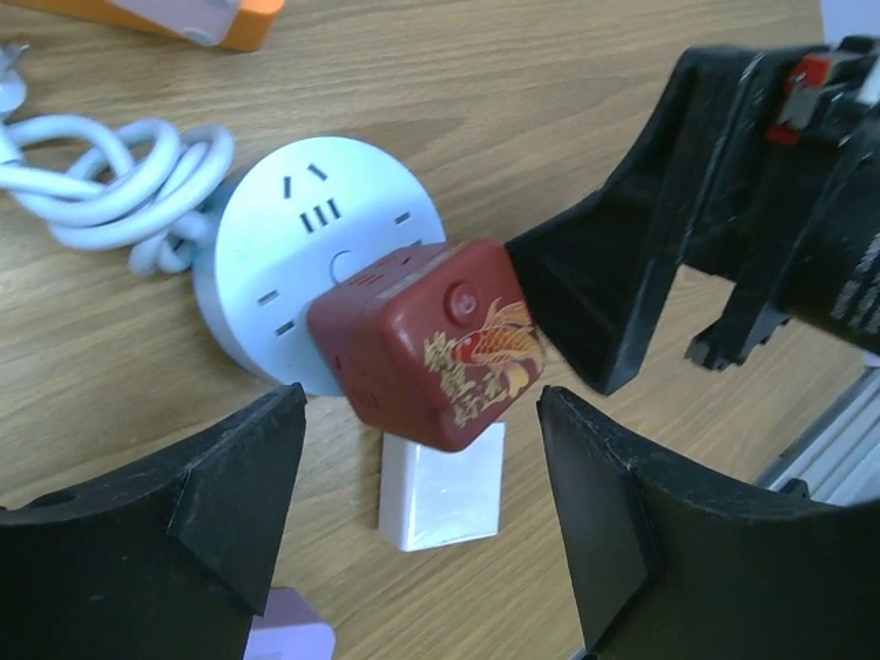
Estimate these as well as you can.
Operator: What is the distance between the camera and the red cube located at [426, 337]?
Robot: Estimated at 6.3 inches.
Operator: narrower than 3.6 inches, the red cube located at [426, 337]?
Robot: yes
